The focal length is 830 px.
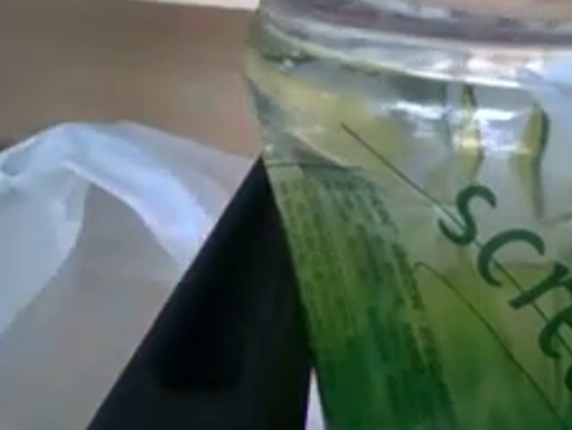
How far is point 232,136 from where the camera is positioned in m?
0.59

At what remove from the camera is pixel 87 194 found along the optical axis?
26.2 centimetres

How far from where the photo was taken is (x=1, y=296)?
26.2 centimetres

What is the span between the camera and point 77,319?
0.891ft

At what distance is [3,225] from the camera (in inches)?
10.18

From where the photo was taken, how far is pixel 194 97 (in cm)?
59.3
